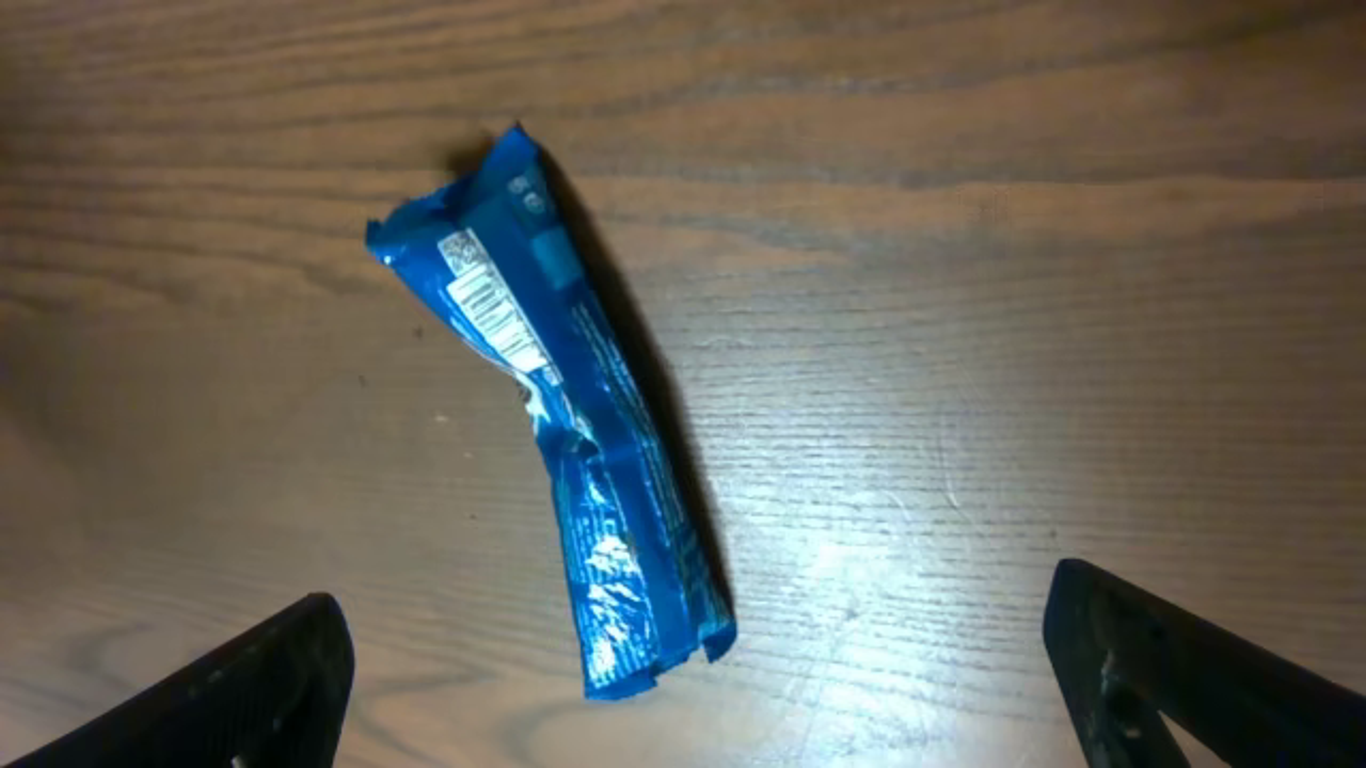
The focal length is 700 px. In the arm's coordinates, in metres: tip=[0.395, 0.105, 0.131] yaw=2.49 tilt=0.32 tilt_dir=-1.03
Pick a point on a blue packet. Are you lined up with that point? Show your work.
Blue packet: at (472, 242)
Where the gripper would land: (807, 359)
Gap right in the image ≈ -0.096 m
Gap up in the image ≈ 0.038 m
Image right, in the arm's axes = (cos(yaw), sin(yaw)) = (cos(2.49), sin(2.49)) = (-0.795, 0.606)
Image up, in the arm's axes = (-sin(yaw), cos(yaw)) = (-0.606, -0.795)
Move = gap right × image right + gap up × image up = -0.096 × (-0.795, 0.606) + 0.038 × (-0.606, -0.795) = (0.053, -0.088) m
Goal = tip + move = (0.395, 0.105) + (0.053, -0.088) = (0.448, 0.017) m
Distance to move = √(0.053² + (-0.088)²) = 0.103 m
Lined up (within 0.02 m)? 0.103 ≥ 0.02, so no
